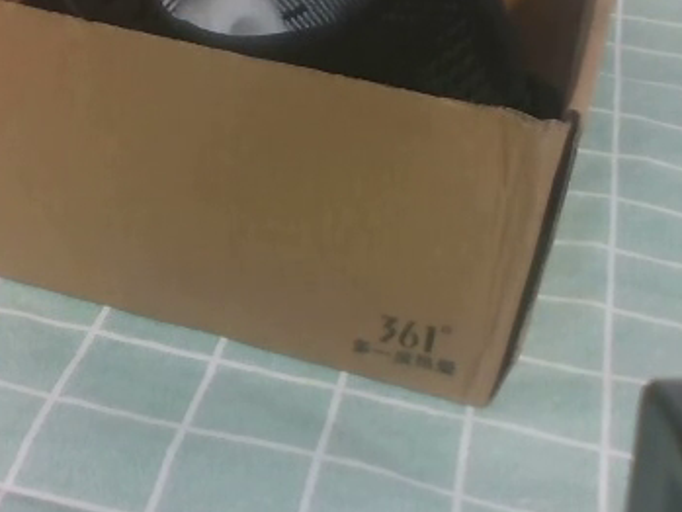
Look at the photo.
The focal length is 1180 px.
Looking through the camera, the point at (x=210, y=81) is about 37.5cm away.
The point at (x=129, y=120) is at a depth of 39.3cm.
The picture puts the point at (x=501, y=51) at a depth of 44.2cm.
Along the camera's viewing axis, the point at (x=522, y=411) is 41.4cm out.
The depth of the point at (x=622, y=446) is 40.5cm.
